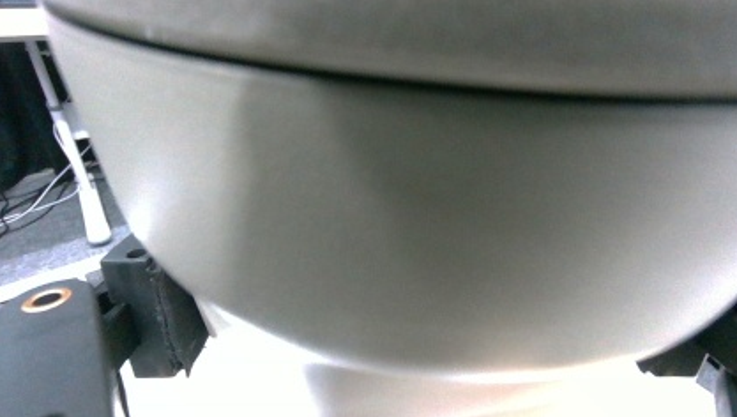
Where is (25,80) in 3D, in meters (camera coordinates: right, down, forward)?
(-1.286, -0.481, 1.440)

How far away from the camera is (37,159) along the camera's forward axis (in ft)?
5.32

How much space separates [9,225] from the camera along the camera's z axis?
56.03 inches

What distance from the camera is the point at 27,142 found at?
157.2 cm

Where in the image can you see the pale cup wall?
(421, 216)

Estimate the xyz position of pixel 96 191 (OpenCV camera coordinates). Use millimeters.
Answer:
(-1118, -69, 1572)

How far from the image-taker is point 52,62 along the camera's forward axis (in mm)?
1383

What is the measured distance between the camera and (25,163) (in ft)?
5.21

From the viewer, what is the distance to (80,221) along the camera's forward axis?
147.3 cm

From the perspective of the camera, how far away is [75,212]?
59.54 inches

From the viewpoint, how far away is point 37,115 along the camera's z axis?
4.992ft

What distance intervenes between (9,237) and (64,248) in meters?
0.21
